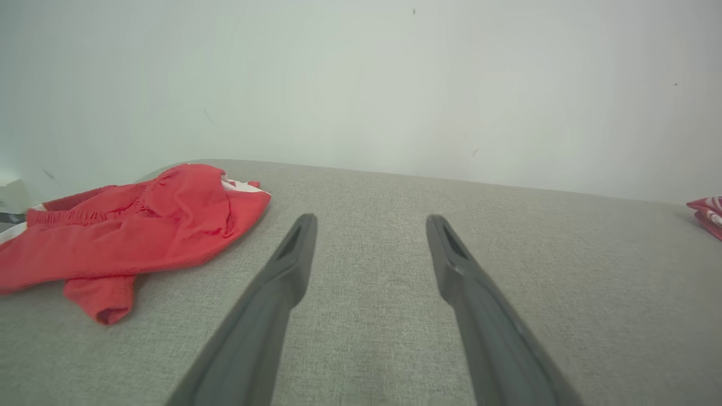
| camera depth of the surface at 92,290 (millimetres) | 188 |
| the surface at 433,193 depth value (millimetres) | 385 |
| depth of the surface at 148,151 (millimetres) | 614 |
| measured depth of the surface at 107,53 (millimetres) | 513 |
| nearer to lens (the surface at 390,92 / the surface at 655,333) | surface at 655,333 |
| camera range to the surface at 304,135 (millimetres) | 591 |
